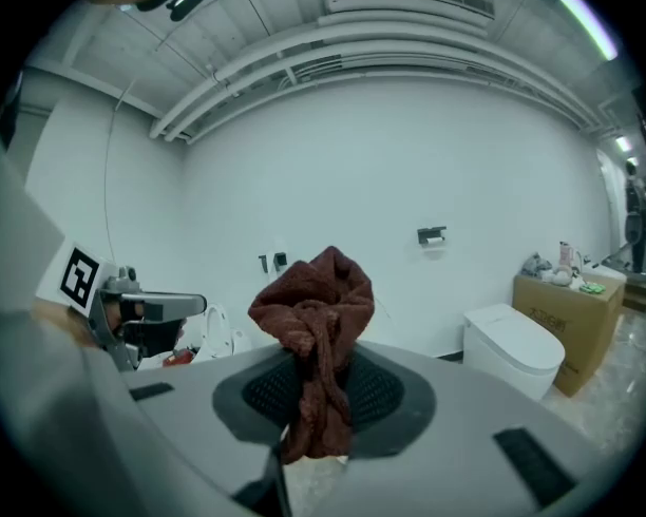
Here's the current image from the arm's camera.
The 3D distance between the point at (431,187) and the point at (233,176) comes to 160.4 cm.
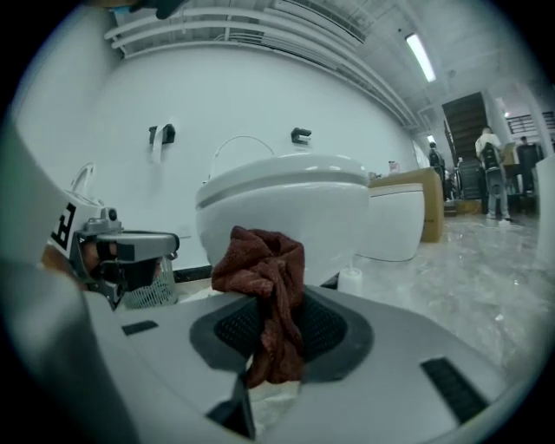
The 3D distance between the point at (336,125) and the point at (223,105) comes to 125.8 cm.
